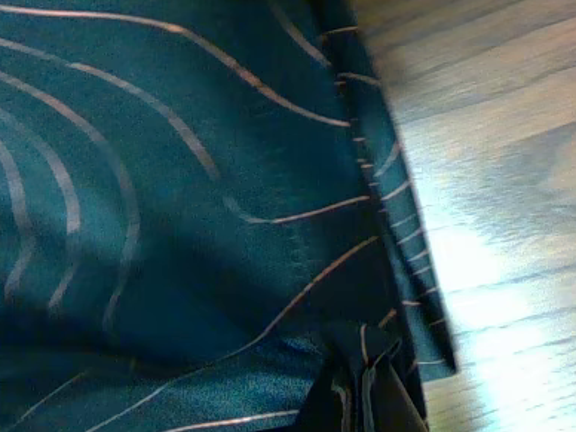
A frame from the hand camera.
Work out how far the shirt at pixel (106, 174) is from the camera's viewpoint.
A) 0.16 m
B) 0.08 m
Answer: A)
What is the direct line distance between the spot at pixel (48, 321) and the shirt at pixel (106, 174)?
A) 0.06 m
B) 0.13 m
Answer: A)
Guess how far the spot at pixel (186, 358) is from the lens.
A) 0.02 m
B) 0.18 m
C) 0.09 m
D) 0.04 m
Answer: B)
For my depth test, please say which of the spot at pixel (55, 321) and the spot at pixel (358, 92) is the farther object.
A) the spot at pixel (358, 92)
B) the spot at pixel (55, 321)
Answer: B)
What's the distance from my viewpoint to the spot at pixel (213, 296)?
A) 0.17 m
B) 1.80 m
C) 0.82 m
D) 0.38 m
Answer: A)
